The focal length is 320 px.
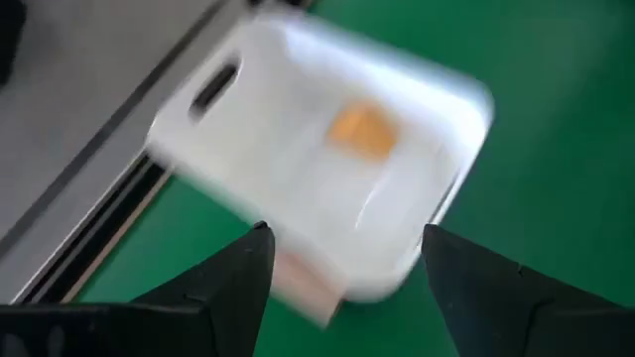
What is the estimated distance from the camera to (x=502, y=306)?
0.067 metres

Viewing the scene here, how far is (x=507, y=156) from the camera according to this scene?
23.2 centimetres

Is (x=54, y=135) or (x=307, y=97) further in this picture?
(x=54, y=135)

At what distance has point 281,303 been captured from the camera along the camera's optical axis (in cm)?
22.8

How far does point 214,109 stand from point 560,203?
10.30 inches

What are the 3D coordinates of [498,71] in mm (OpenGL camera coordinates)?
(142, 88, -254)

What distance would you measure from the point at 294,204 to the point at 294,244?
3.7cm

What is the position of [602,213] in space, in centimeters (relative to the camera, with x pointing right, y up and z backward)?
(18.6, -2.1, -20.9)

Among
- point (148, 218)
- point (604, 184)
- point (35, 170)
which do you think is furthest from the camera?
point (35, 170)

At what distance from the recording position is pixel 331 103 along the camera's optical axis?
0.899 ft

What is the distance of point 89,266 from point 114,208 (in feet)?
0.165

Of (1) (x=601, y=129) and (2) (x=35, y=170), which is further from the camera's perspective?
(2) (x=35, y=170)

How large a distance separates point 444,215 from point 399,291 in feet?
0.203

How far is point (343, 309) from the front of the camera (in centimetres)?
21.9

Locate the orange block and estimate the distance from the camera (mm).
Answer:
(362,129), 252 mm

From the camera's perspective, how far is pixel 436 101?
0.803 ft

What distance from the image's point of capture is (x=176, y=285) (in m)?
0.064

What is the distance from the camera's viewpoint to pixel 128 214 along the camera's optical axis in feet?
0.898
